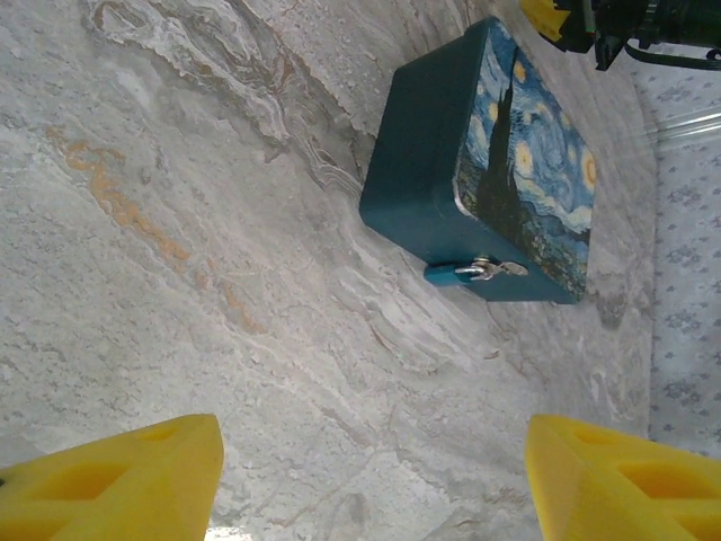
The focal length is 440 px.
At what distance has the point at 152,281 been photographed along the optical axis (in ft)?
0.626

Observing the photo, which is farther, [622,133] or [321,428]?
[622,133]

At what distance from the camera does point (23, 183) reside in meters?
0.161

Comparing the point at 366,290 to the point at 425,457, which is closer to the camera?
the point at 366,290

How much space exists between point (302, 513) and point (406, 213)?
6.84 inches

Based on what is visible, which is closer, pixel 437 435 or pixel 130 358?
pixel 130 358

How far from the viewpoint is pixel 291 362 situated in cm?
23.7

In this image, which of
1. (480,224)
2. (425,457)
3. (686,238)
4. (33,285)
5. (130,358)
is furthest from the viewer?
(686,238)

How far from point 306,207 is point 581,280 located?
0.701 ft

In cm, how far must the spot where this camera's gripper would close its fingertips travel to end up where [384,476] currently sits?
21.1

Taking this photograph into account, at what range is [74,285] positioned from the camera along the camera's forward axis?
171 mm

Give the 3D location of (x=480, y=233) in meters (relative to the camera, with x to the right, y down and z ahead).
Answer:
(0.063, -0.021, 0.245)

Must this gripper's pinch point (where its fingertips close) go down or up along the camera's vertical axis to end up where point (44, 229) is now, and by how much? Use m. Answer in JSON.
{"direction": "up", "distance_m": 0.051}

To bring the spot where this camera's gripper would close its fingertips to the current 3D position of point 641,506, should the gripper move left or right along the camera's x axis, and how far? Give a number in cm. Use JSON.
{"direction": "right", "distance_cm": 3.5}

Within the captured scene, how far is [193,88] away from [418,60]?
154 mm

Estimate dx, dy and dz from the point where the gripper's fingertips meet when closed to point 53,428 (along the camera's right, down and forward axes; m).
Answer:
(-0.118, 0.024, 0.071)

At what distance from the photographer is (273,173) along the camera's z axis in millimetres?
235

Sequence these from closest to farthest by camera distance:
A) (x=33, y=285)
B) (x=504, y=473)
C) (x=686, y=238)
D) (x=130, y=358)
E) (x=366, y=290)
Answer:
(x=33, y=285), (x=130, y=358), (x=366, y=290), (x=504, y=473), (x=686, y=238)

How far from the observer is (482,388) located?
0.363m

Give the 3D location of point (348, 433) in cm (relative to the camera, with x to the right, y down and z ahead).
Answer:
(-1.0, 9.6, 26.2)

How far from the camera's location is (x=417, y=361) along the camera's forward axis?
0.308 m

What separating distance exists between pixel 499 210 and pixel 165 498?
0.221m

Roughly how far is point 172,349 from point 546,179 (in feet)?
0.814

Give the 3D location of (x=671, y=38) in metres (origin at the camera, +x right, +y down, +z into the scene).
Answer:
(0.234, -0.178, 0.335)

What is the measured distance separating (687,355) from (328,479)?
71.5cm

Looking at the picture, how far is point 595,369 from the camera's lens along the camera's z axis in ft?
1.746

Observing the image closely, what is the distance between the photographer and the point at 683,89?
0.742 metres
